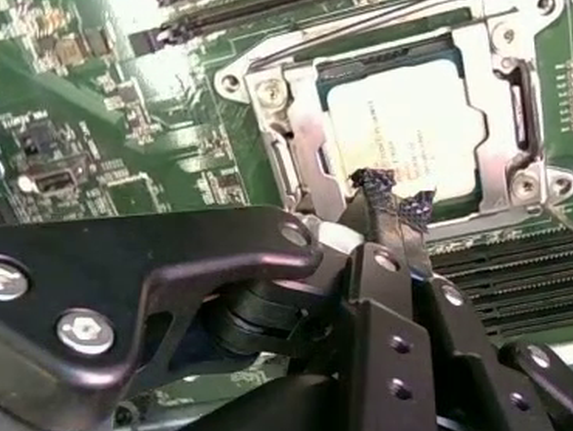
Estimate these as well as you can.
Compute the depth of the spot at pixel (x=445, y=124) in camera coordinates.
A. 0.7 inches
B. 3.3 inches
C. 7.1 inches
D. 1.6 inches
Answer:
C.
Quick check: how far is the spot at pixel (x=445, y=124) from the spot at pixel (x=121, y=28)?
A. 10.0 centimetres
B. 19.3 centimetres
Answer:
A.
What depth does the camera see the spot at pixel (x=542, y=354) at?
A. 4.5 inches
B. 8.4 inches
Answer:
A.
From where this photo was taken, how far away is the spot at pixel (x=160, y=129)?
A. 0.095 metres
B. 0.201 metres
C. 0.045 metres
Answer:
B.
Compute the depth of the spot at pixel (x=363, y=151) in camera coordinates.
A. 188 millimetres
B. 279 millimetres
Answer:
A.
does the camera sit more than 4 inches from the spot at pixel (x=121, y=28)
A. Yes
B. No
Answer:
A.
